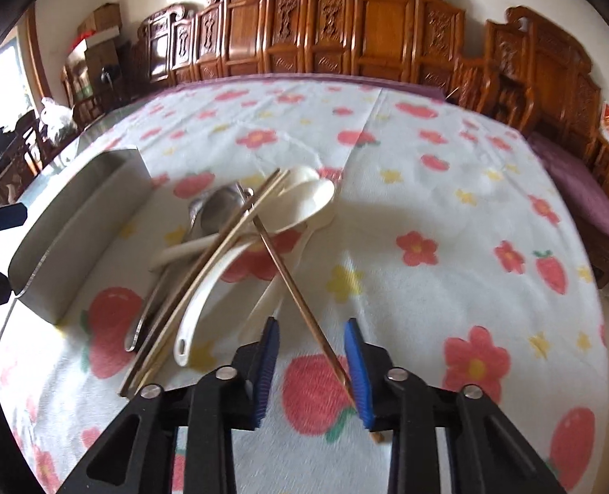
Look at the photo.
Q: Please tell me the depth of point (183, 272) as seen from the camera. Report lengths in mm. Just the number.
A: 178
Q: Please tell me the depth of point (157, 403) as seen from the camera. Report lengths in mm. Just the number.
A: 58
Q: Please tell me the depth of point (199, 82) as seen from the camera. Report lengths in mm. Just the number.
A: 1172
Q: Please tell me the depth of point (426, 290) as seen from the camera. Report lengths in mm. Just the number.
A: 158
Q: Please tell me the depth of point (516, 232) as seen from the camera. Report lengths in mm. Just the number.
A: 187
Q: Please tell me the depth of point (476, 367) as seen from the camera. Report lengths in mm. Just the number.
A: 119
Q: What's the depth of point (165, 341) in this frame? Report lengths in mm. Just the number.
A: 138
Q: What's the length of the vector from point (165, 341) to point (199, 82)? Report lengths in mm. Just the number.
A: 1558
